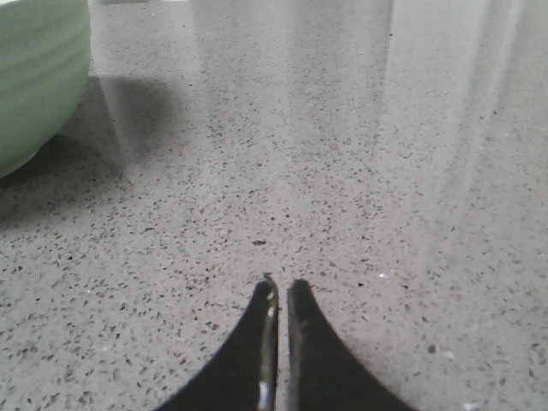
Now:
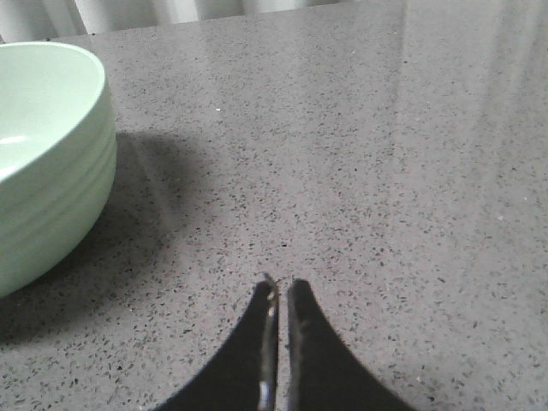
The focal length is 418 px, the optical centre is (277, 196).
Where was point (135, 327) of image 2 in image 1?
[92, 225]
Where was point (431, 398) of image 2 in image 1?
[406, 287]
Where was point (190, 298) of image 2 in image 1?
[155, 203]
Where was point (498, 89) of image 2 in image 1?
[481, 56]
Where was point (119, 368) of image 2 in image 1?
[69, 258]
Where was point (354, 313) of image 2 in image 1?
[328, 218]
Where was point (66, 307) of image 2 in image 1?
[18, 207]
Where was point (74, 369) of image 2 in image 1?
[19, 258]
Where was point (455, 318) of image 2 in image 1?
[433, 223]
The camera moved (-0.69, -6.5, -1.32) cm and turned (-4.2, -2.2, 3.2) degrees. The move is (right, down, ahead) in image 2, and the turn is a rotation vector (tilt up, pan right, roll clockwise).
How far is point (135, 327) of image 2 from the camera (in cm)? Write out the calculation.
In image 1: (92, 225)
Lens distortion: small
Without the rotation = (92, 225) rotated by (4.2, 2.2, -3.2) degrees = (112, 204)
Parallax in y = 204 - 327 = -123 px
Pixels from centre = 204 - 196 = 8 px
Depth = (focal length * move down - pixels from centre * move ahead) / parallax = (418 * (-6.5) - 8 * (-1.32)) / (-123) = (-2717 - (-10.56)) / (-123) = -2706.44 / (-123) = 22.0 cm
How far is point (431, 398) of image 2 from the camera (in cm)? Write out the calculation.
In image 1: (406, 287)
Lens distortion: small
Without the rotation = (406, 287) rotated by (4.2, 2.2, -3.2) degrees = (426, 249)
Parallax in y = 249 - 398 = -149 px
Pixels from centre = 249 - 196 = 53 px
Depth = (focal length * move down - pixels from centre * move ahead) / parallax = (418 * (-6.5) - 53 * (-1.32)) / (-149) = (-2717 - (-69.96)) / (-149) = -2647.04 / (-149) = 17.8 cm
